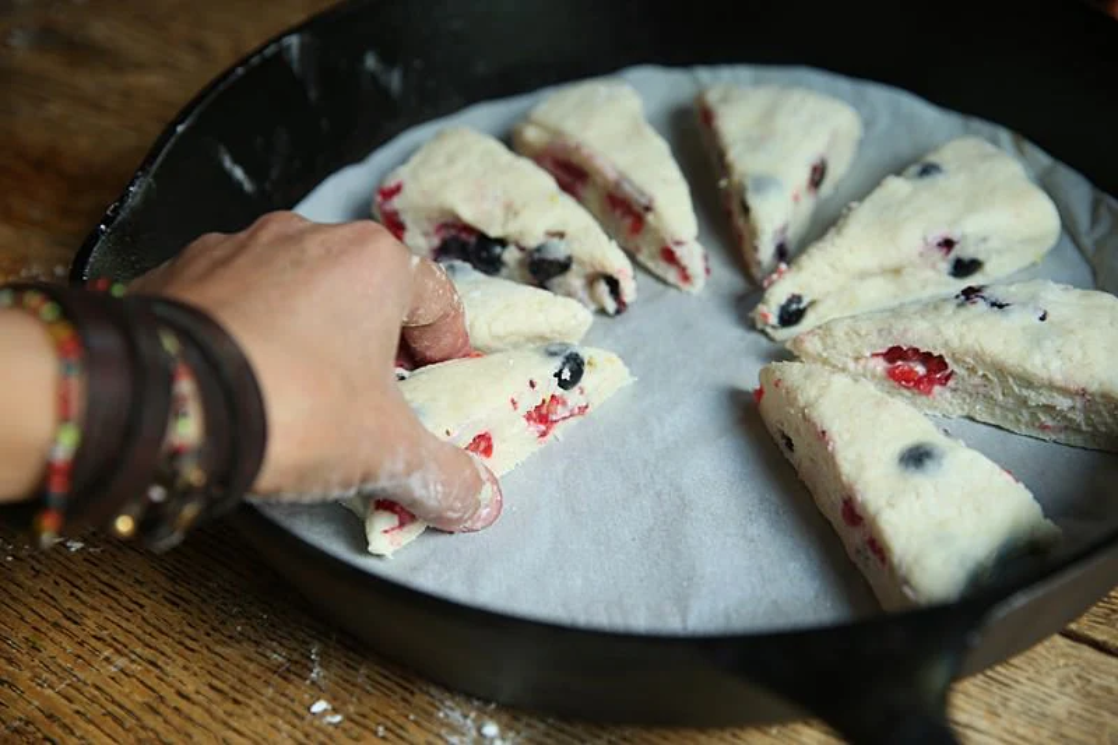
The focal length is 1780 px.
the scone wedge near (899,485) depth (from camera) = 53.3 cm
